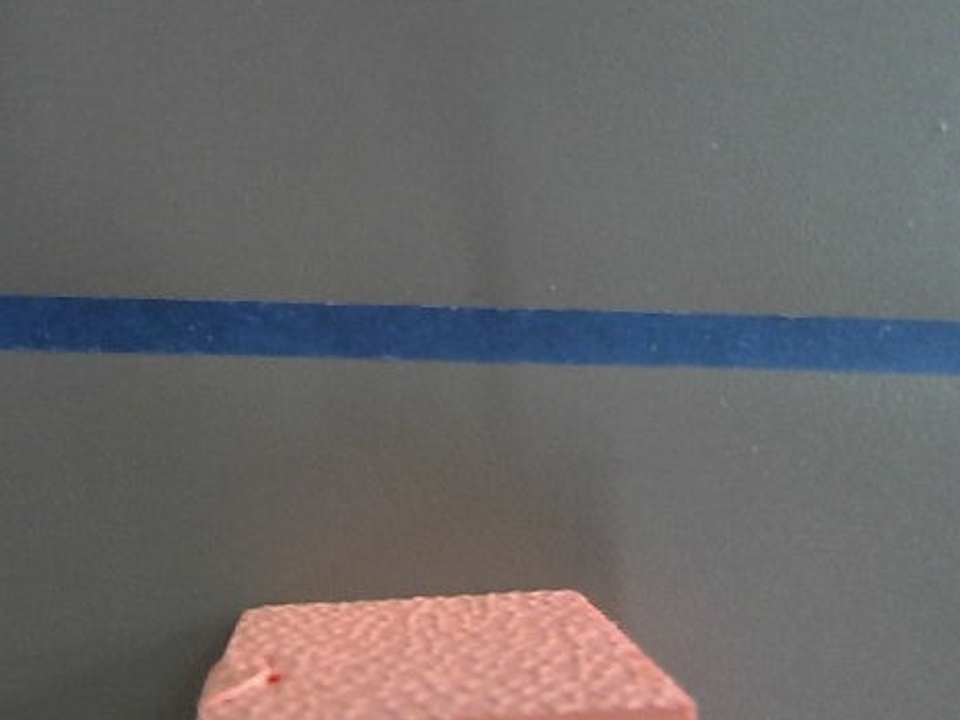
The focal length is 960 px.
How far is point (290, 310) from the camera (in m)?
0.173
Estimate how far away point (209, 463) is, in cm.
17.2
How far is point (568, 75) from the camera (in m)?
0.177
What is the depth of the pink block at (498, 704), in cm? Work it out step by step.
Physical size ~ 6.0 cm
Endpoints: (201, 704), (692, 704)
Apparent size = 692 - 201 = 491 px
Depth = focal length * physical size / apparent size = 960 * 6.0 / 491 = 11.7 cm
